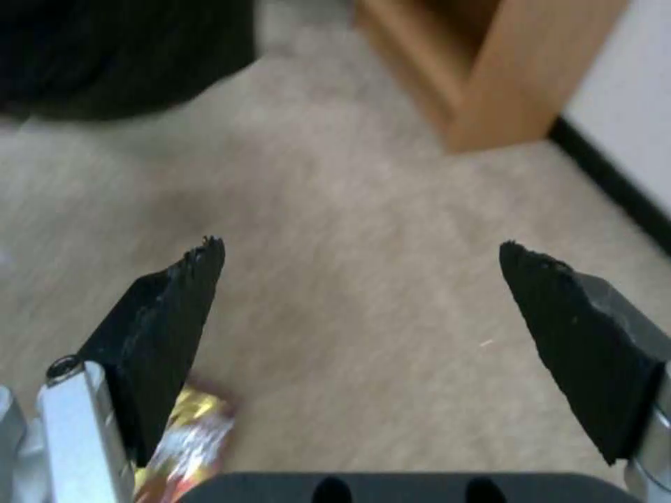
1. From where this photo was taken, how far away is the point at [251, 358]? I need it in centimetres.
34.7 centimetres
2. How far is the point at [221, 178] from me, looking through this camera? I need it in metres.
0.466 metres
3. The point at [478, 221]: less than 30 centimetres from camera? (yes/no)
No
